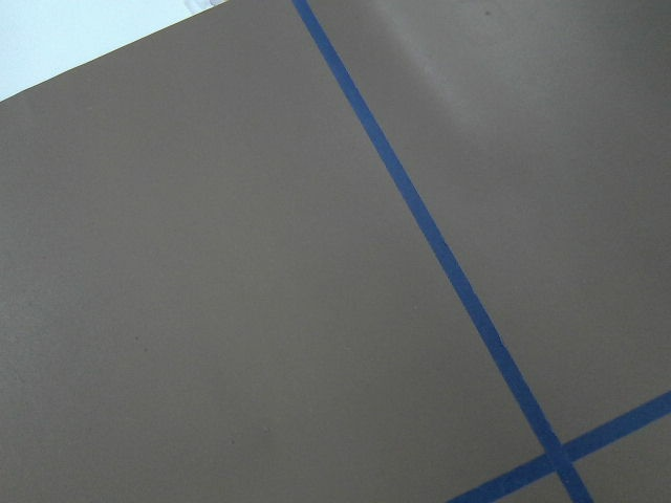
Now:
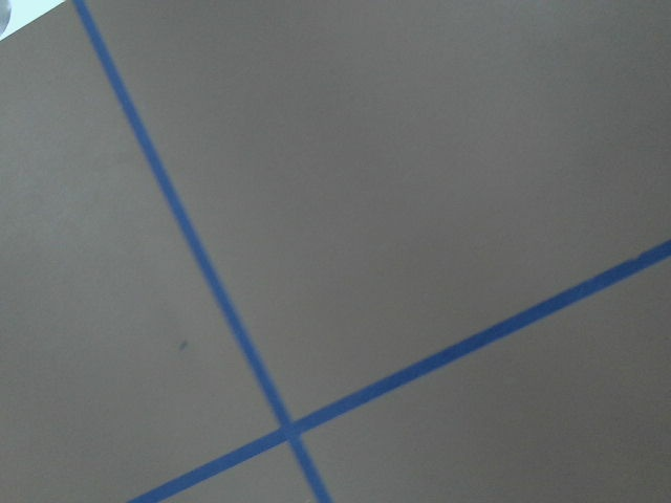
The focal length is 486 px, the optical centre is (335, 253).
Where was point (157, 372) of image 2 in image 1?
out of view
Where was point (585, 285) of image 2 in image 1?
out of view
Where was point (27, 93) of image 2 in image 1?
out of view
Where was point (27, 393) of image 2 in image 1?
out of view
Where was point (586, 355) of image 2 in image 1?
out of view
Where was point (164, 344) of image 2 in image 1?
out of view
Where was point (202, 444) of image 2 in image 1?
out of view
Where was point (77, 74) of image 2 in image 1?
out of view
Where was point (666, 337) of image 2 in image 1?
out of view
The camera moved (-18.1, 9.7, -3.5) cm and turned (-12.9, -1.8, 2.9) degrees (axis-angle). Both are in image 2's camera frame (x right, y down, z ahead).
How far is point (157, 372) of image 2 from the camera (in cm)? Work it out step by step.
Same point in image 1: out of view, so can't triangulate
Estimated depth ≈ 36.7 cm
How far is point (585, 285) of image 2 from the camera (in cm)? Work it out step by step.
Same point in image 1: out of view, so can't triangulate
Estimated depth ≈ 32.9 cm
